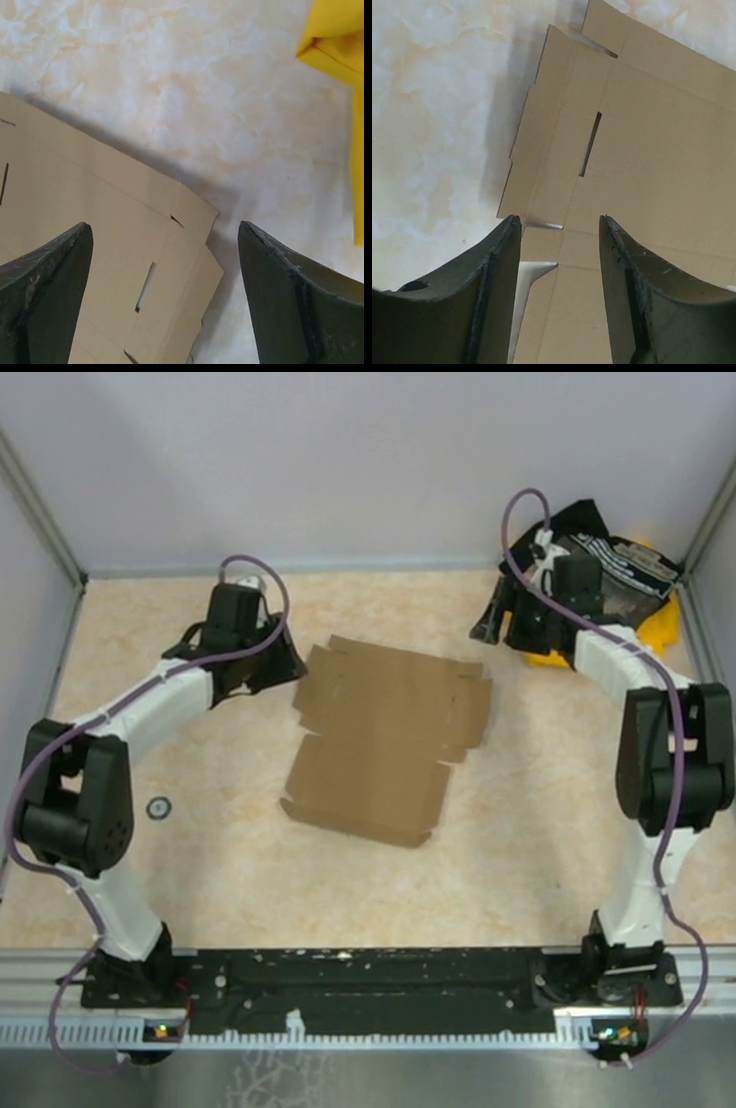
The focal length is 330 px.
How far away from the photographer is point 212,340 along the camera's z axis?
24.6 cm

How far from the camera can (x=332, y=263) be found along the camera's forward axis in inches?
8.17

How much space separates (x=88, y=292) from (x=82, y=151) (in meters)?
0.129

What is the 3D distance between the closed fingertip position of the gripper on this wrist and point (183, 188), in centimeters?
8.6

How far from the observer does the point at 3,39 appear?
0.344m

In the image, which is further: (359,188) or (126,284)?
(126,284)

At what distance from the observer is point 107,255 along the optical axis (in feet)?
0.942

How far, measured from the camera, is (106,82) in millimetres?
284

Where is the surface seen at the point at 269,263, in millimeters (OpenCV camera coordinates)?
(28, 26, 104)

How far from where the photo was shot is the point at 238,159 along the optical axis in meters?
0.233

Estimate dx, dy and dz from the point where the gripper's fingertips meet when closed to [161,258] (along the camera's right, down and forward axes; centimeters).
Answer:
(-0.8, 3.9, 11.2)

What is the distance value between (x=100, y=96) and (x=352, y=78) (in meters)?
0.202

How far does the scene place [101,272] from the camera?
292mm

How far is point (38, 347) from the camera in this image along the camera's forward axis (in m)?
0.086

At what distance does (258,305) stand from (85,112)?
0.781ft

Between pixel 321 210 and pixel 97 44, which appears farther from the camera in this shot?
pixel 97 44

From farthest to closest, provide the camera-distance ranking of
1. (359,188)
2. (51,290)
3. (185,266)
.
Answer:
1. (185,266)
2. (359,188)
3. (51,290)

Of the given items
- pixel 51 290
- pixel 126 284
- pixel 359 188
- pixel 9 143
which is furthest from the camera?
pixel 9 143

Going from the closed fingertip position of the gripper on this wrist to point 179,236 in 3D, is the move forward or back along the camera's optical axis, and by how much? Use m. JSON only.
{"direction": "forward", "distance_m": 0.099}

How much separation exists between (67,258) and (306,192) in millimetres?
159

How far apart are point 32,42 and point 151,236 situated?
0.231m

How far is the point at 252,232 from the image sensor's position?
0.424 ft

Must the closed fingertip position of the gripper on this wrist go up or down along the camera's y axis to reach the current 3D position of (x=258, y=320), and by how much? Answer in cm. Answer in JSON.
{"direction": "down", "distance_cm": 2.8}

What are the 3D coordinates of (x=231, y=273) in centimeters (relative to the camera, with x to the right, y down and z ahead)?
(3.6, 6.7, 23.8)

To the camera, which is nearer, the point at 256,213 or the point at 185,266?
the point at 256,213

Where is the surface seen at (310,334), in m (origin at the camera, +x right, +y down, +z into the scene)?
(0.029, 0.035, 0.075)

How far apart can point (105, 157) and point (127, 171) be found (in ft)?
0.083
